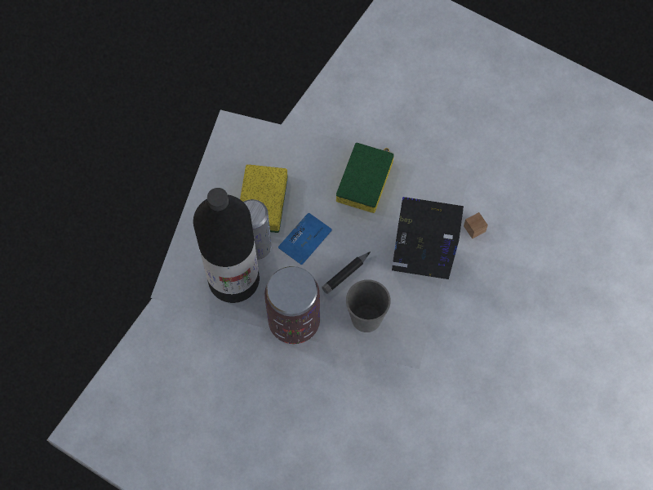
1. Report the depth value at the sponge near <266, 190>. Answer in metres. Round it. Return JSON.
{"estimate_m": 1.9}
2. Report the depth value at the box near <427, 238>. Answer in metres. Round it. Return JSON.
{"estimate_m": 1.7}
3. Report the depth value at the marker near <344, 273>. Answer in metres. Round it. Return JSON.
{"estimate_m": 1.9}
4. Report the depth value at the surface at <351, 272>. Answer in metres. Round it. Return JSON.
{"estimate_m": 1.9}
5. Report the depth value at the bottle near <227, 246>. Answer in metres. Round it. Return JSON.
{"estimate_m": 1.6}
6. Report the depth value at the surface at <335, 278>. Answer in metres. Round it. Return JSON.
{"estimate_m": 1.9}
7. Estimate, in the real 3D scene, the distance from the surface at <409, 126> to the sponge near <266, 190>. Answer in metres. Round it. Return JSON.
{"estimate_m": 0.3}
